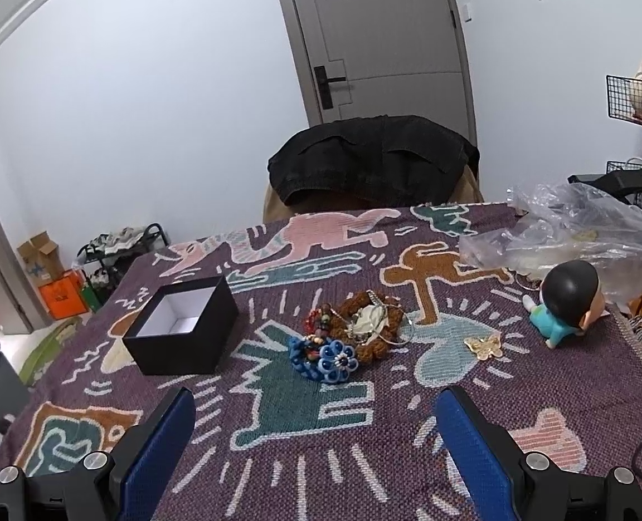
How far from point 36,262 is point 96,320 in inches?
91.52

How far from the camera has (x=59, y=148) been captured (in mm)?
1730

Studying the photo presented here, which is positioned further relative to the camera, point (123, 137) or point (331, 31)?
point (123, 137)

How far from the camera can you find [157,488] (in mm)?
69

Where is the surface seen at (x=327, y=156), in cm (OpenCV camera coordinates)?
(1.7, -24.7, 79.2)

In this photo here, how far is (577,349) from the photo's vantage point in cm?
27.0

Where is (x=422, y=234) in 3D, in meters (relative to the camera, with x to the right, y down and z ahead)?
(0.166, -0.045, 0.548)

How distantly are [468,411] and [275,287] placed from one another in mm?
420

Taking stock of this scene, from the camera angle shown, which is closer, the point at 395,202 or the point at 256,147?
the point at 395,202

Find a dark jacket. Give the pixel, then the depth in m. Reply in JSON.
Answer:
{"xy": [373, 163], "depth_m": 0.787}

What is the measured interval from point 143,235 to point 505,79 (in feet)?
6.752

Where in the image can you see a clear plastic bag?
(582,238)

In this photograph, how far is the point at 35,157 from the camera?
1743mm

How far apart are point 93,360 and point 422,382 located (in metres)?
0.454

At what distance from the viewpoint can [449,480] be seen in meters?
0.200

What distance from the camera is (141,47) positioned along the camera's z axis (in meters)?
1.484

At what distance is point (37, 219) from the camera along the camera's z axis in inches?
77.81

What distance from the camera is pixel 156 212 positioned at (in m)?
1.975
